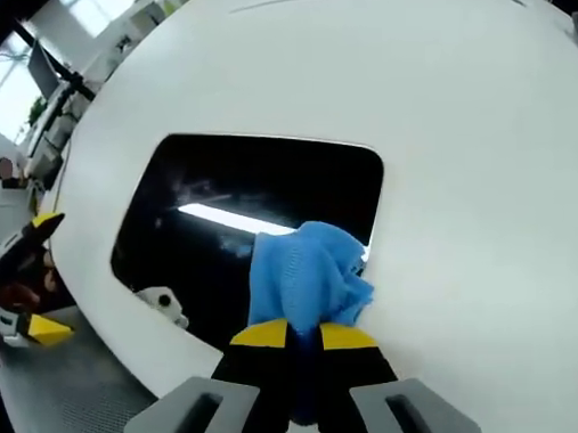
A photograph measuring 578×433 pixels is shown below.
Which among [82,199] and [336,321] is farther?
[82,199]

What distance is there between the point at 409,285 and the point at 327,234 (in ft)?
0.204

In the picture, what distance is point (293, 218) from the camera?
0.155 meters

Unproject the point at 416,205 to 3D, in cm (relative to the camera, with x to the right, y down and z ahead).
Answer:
(8.2, -0.7, 14.0)

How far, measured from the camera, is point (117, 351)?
17.0 cm

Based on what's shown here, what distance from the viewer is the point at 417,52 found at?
183 millimetres

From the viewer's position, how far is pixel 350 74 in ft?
0.633

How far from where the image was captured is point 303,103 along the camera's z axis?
0.194 m

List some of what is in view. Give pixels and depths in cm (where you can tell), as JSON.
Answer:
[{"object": "mirror", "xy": [244, 220]}, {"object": "blue cloth", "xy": [307, 275], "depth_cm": 10.6}]

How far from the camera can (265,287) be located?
0.119m

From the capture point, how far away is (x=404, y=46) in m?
0.191

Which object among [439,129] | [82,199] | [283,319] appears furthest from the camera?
[82,199]

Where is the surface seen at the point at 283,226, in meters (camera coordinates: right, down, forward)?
(-0.004, 0.006, 0.155)

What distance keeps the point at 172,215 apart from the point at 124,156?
0.533 feet

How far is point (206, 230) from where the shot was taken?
0.566ft

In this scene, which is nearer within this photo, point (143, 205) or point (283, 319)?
point (283, 319)

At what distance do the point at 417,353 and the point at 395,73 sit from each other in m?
0.227

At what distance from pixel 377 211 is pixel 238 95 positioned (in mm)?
183
